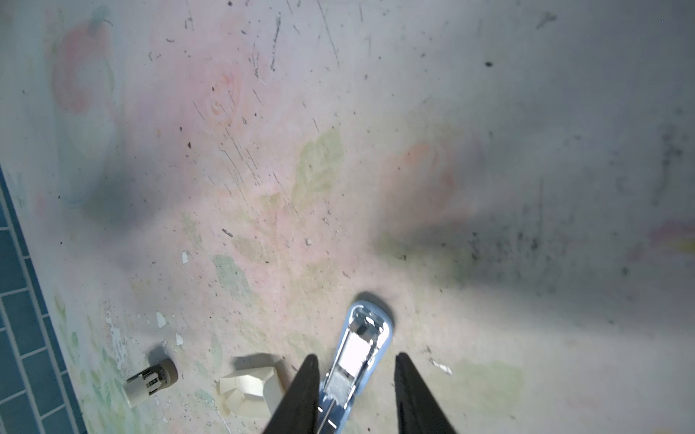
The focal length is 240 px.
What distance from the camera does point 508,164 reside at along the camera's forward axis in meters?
0.101

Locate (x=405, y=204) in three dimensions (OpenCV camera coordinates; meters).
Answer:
(0.026, -0.011, 0.123)

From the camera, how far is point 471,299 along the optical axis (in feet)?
0.382

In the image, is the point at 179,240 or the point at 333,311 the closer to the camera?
the point at 333,311

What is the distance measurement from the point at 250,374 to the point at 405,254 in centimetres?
15.3

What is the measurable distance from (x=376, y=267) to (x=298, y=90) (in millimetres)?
105

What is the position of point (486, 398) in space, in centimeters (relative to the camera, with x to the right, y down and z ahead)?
(6.5, 7.9, 12.1)

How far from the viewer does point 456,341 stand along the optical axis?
0.123 meters

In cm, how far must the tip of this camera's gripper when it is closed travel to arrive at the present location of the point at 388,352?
5.5

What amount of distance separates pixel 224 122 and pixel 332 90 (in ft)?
0.298

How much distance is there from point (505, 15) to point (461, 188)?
0.063 meters

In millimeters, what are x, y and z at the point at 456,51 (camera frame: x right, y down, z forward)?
(43, -69, 103)

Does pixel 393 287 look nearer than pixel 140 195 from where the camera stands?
Yes

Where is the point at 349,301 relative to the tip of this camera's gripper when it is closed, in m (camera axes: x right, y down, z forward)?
(-0.001, -0.008, 0.054)

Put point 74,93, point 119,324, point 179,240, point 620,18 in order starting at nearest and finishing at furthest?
point 620,18 → point 179,240 → point 74,93 → point 119,324

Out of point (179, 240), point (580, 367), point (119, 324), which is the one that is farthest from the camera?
point (119, 324)

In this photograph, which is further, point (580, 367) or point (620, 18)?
point (580, 367)

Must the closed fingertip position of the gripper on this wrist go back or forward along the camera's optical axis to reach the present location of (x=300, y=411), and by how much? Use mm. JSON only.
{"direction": "back", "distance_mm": 27}

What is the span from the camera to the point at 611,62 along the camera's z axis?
0.083 meters

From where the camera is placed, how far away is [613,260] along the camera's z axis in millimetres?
91

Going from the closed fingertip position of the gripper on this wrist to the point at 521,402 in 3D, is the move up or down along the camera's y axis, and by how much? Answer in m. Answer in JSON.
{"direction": "down", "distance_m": 0.026}

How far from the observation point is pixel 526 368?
110mm

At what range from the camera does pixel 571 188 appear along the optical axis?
0.306 ft

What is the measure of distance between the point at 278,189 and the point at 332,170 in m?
0.043

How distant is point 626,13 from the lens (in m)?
0.080

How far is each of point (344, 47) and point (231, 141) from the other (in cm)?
10.0

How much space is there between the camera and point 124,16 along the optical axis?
20.8 cm
